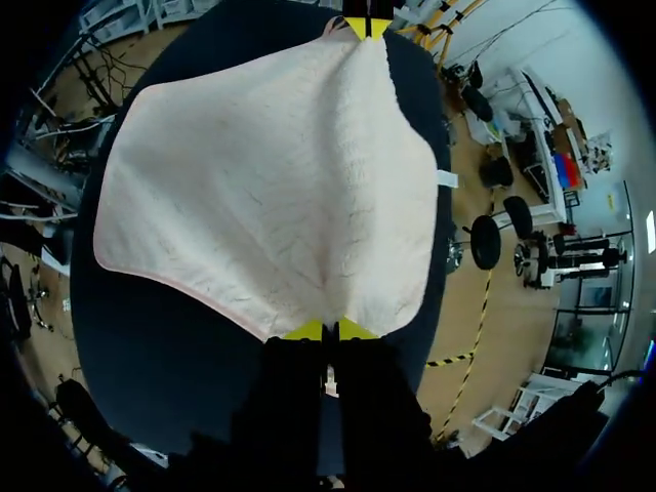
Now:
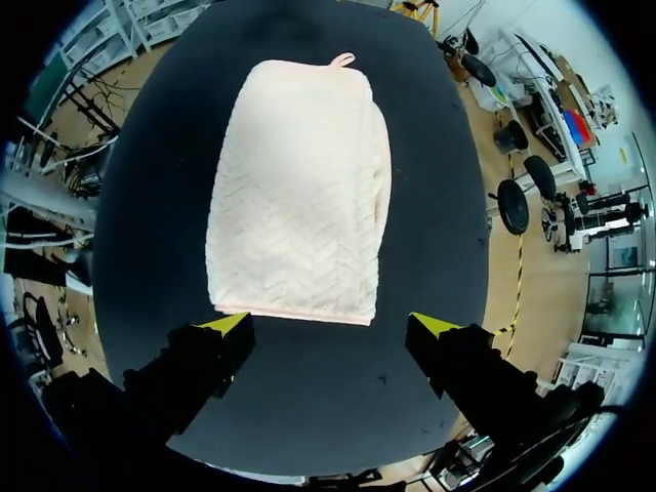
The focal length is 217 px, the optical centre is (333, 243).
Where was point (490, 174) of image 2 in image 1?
[468, 207]
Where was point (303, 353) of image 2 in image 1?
[255, 370]
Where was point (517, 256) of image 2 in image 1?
[484, 288]
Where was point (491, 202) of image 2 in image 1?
[464, 235]
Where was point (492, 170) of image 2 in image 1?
[471, 203]
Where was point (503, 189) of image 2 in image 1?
[478, 225]
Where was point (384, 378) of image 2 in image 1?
[327, 400]
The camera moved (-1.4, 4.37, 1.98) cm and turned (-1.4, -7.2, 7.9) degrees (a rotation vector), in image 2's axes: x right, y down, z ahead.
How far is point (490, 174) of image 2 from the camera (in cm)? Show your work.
Match in image 1: (468, 207)
Lens distortion: too large to triangulate
Estimated depth ≈ 114.9 cm
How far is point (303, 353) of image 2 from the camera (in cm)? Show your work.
Match in image 1: (255, 370)
Lens distortion: too large to triangulate
Estimated depth ≈ 24.1 cm
